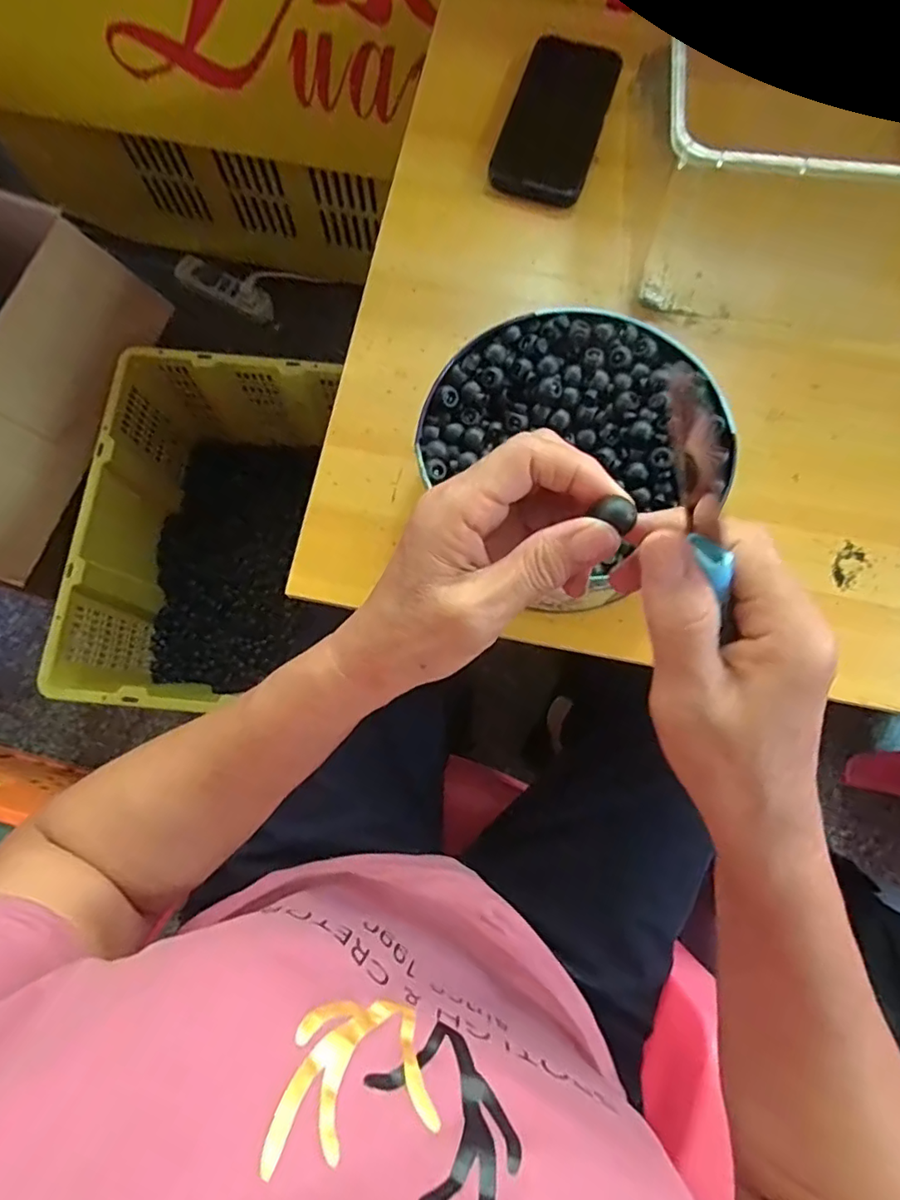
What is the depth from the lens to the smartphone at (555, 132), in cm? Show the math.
Edges: (578, 41), (524, 201)
Real size across the view ≈ 14.5 cm
Size in the image = √((578 - 524)² + (201 - 41)²) = 169 px
Focal length ≈ 560 px
Depth = focal length × real size / size in the image = 560 × 14.5 / 169 = 48.0 cm
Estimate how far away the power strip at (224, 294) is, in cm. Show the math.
Edges: (175, 264), (274, 312)
Real size across the view ≈ 20.5 cm
Size in the image = √((274 - 175)² + (312 - 264)²) = 110 px
Depth = focal length × real size / size in the image = 560 × 20.5 / 110 = 104.4 cm
